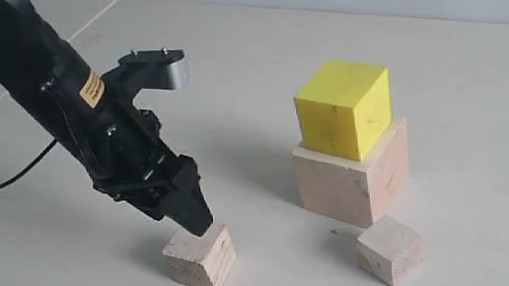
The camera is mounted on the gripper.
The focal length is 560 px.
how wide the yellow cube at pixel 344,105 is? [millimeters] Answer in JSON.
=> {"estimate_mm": 93}
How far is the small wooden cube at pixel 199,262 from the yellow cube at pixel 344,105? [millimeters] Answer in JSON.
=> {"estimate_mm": 191}
